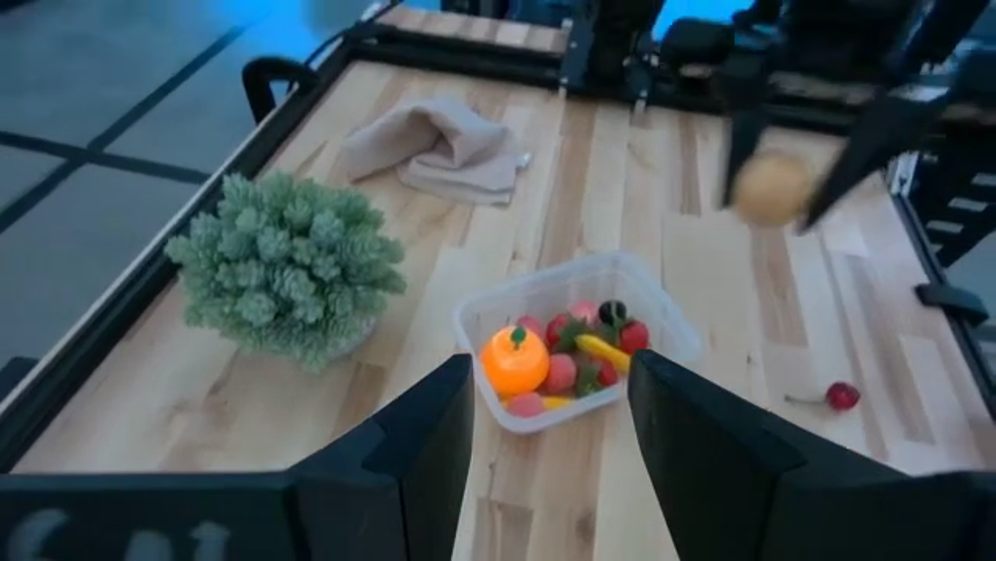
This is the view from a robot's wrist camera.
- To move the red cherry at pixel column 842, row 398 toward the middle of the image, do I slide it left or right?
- Left
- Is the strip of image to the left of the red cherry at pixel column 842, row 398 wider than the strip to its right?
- Yes
